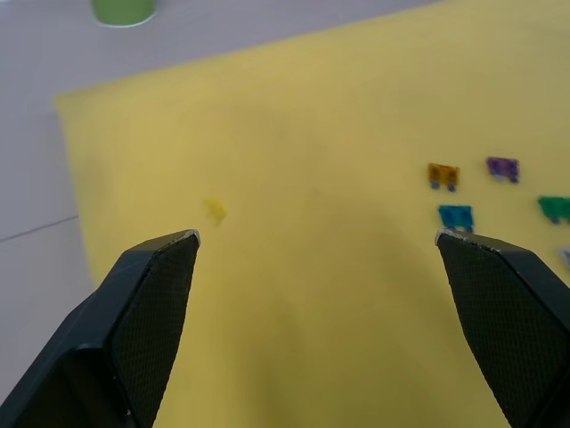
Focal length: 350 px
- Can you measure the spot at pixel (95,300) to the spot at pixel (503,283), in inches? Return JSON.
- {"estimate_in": 3.1}
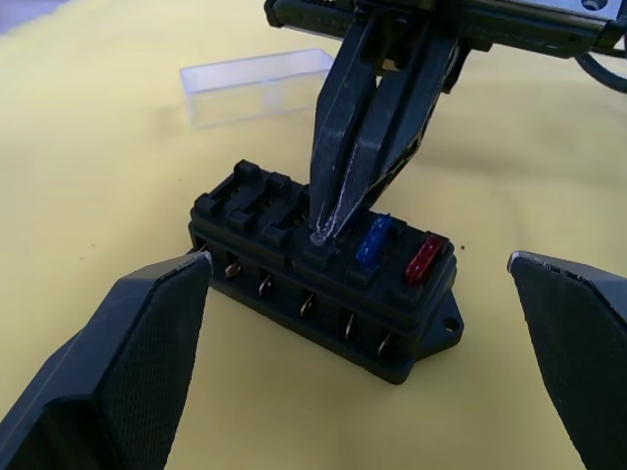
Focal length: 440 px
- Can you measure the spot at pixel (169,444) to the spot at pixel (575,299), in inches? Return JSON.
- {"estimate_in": 3.0}
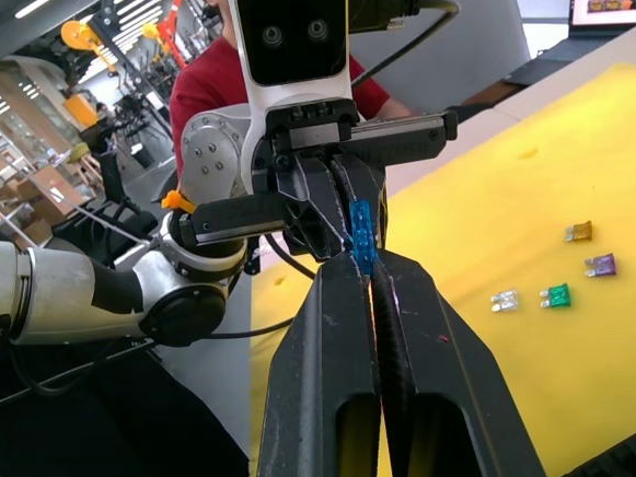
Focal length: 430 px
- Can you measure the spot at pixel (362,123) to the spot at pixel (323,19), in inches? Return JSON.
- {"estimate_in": 1.6}
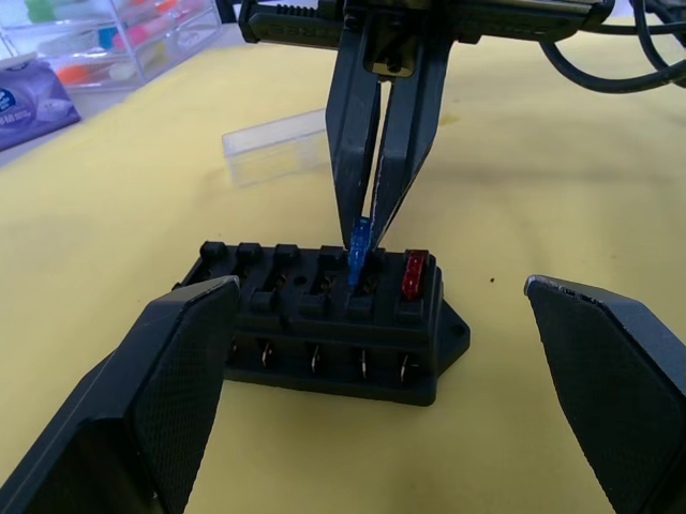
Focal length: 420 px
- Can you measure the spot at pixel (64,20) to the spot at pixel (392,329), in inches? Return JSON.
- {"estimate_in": 23.0}
